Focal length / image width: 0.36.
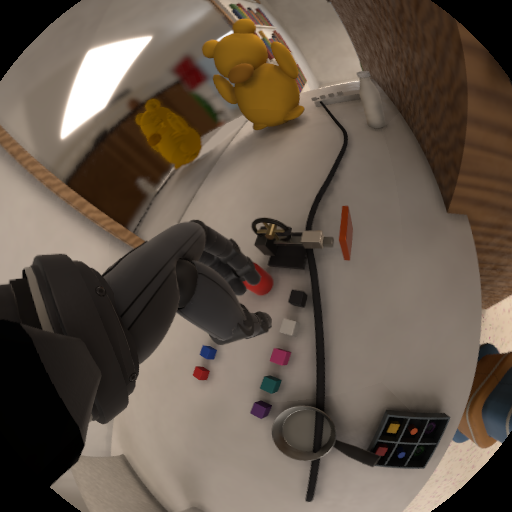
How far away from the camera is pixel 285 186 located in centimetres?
56.3

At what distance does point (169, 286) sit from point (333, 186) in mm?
507

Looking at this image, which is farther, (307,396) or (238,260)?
(307,396)

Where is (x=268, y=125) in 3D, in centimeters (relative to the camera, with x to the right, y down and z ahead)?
(6.5, -67.6, 80.3)

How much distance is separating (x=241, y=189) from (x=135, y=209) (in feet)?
1.535

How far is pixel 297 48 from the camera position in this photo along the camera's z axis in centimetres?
236.6

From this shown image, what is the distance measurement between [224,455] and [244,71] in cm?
125.4

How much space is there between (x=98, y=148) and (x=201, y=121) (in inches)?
24.85

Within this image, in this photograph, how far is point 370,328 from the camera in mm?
269

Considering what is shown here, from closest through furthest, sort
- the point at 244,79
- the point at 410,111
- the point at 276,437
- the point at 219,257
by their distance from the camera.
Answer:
1. the point at 219,257
2. the point at 276,437
3. the point at 410,111
4. the point at 244,79

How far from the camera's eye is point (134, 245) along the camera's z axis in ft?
2.189

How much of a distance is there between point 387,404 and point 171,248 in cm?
37.4

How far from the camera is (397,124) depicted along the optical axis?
42.9 cm

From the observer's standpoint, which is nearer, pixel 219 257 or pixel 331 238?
pixel 219 257

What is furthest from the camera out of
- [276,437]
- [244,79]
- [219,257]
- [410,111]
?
[244,79]

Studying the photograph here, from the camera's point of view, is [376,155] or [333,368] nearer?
[333,368]

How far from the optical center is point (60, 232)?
16.86 inches

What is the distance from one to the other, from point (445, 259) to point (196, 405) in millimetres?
657

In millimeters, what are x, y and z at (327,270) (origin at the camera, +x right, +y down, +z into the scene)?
(148, 30, 368)

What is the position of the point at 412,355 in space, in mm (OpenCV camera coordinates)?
(262, 167, 203)

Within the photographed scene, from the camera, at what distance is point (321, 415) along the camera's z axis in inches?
8.75

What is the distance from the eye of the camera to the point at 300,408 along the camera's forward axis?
246 millimetres

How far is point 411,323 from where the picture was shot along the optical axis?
0.752 feet
